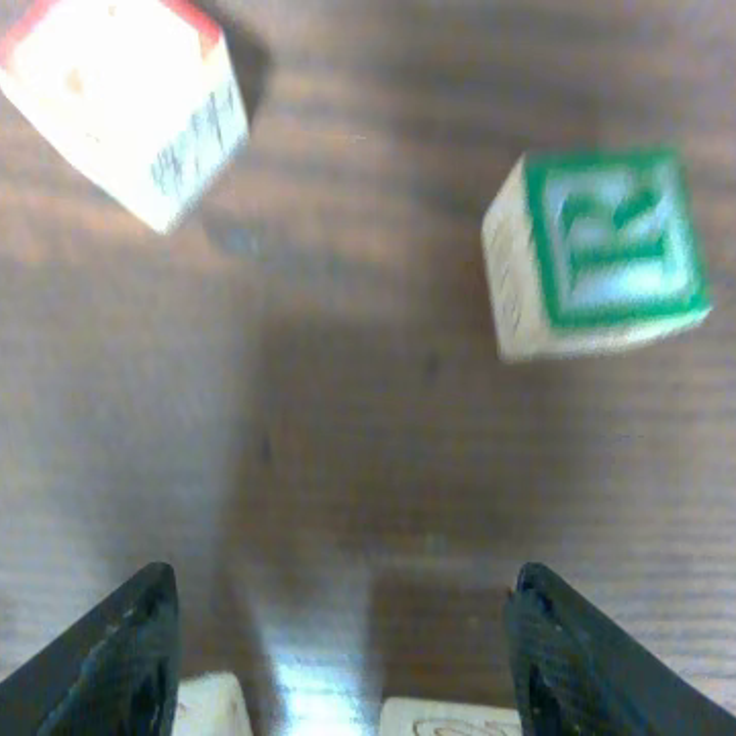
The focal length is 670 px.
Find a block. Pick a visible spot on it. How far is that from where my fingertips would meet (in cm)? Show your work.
Where the fingertips would meet: at (332, 604), depth ≈ 9.5 cm
Block: at (589, 236), depth ≈ 10.9 cm
Forward = object depth - fingertip depth = 10.9 - 9.5 = 1.4 cm
Right of the fingertips ≈ 4.2 cm
Down from the fingertips ≈ -5.6 cm
Distance = sqrt(forward^2 + right^2 + down^2) = sqrt(1.4^2 + 4.2^2 + (-5.6)^2) = 7.1 cm
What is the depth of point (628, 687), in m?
0.061
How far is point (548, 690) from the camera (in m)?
0.079
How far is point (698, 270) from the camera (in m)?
0.109
